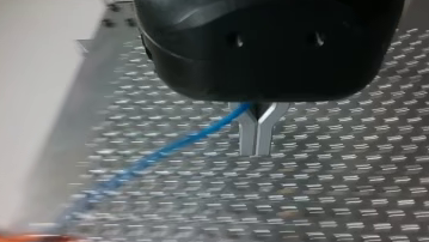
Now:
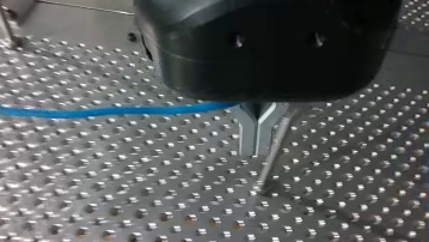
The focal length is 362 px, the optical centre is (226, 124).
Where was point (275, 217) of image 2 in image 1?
out of view
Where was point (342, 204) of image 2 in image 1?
out of view
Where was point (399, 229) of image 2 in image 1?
out of view
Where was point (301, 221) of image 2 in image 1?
out of view
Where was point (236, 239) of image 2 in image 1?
out of view
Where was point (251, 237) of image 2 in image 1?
out of view
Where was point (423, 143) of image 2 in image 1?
out of view
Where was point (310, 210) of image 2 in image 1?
out of view
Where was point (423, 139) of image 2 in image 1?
out of view
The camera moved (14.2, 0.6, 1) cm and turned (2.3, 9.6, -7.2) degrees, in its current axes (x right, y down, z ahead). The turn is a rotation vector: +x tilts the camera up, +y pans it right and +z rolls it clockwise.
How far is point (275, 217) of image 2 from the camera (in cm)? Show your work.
Same point in image 1: out of view, so can't triangulate
Depth by eye ≈ 30.8 cm
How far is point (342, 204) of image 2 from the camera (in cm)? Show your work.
Same point in image 1: out of view, so can't triangulate
Depth by eye ≈ 32.5 cm
